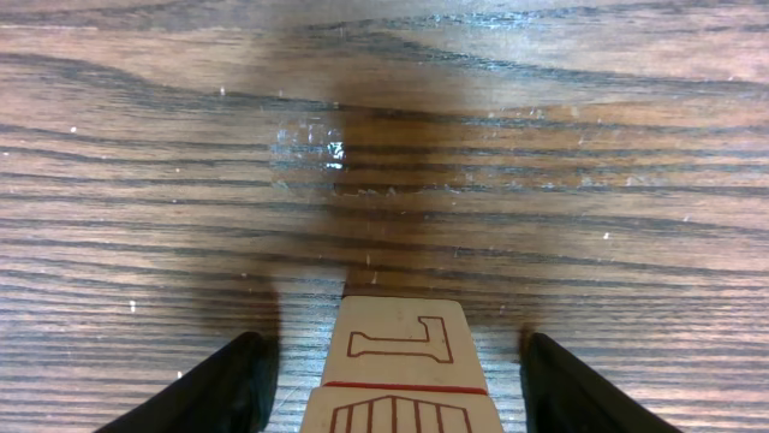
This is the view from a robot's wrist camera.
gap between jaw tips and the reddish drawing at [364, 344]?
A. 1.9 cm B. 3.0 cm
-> A
